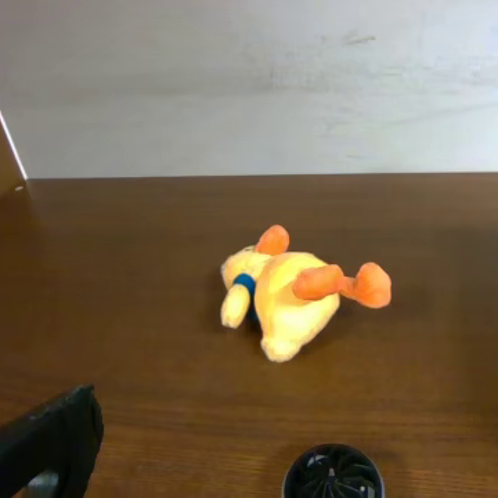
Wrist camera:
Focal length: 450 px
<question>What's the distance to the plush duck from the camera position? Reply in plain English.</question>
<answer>Around 12.5 inches.</answer>
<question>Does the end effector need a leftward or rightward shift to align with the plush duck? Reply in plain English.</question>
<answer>Left.</answer>
